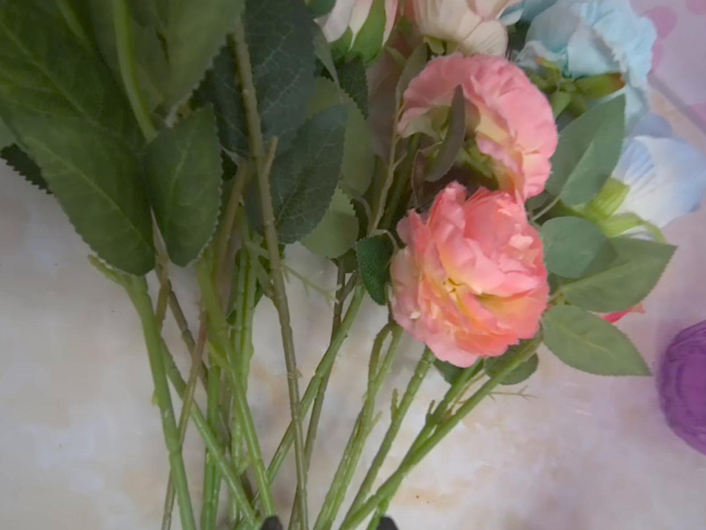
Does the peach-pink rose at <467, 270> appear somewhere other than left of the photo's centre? Yes
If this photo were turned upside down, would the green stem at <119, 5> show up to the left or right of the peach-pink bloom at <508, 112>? Right
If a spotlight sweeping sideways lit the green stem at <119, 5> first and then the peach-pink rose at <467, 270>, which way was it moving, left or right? Right
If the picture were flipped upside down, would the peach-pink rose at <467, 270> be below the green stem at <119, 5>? No
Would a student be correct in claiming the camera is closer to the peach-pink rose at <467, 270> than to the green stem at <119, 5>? No
